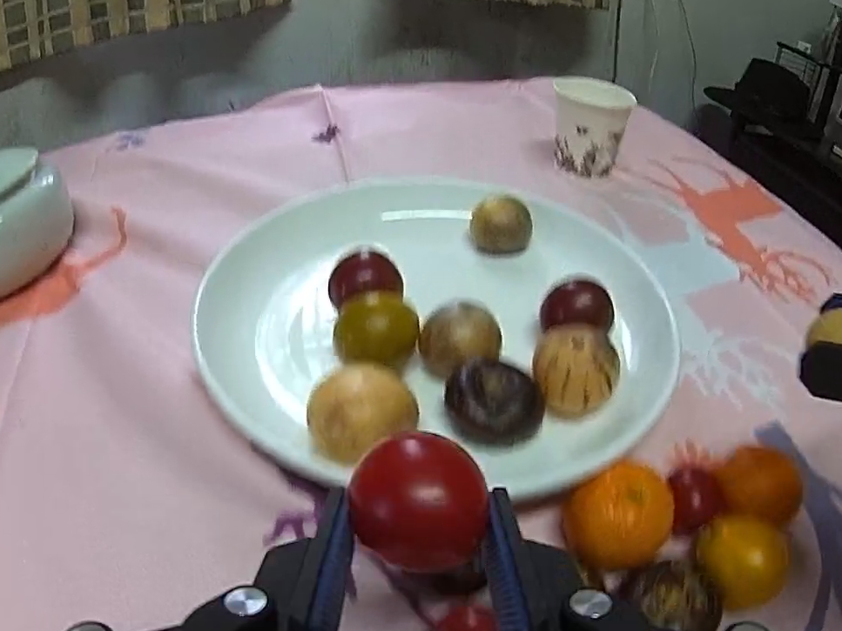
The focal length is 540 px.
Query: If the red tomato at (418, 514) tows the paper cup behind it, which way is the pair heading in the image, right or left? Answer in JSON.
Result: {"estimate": "left"}
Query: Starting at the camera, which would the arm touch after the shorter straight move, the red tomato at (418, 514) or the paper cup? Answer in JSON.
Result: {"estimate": "the red tomato"}
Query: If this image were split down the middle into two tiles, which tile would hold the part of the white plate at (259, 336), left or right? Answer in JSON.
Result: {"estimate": "left"}
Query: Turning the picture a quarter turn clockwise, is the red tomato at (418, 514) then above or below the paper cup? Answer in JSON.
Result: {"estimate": "above"}
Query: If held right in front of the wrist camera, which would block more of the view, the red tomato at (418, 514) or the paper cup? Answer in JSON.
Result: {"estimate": "the paper cup"}
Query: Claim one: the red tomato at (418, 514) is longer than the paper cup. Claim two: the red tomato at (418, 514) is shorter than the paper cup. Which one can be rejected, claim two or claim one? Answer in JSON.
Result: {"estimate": "claim one"}
